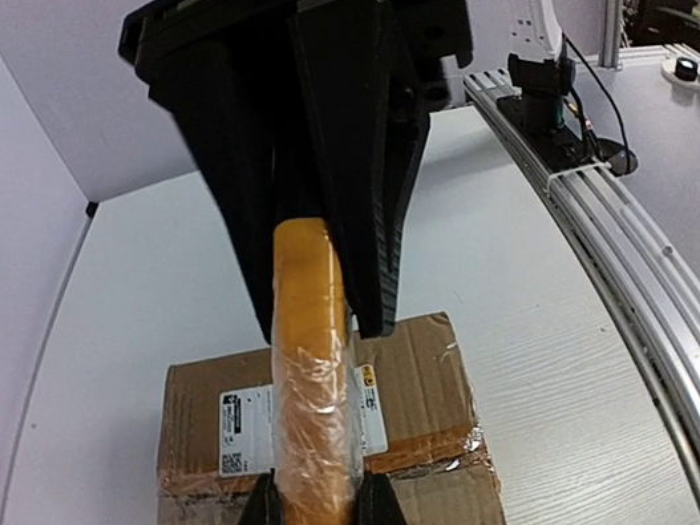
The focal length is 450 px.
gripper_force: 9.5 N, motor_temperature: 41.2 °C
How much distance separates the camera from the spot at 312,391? roughly 8.3 cm
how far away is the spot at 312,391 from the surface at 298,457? roughly 1.3 cm
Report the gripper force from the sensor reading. The gripper force is 9.5 N.
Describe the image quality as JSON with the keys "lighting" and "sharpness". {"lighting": "adequate indoor light", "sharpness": "slightly soft"}
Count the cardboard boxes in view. There is one cardboard box.
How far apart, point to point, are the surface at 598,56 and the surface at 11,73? roughly 108.3 cm
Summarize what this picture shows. A black gripper is at an orange object partly covered in clear plastic, above a taped cardboard box with a white label on a pale surface.
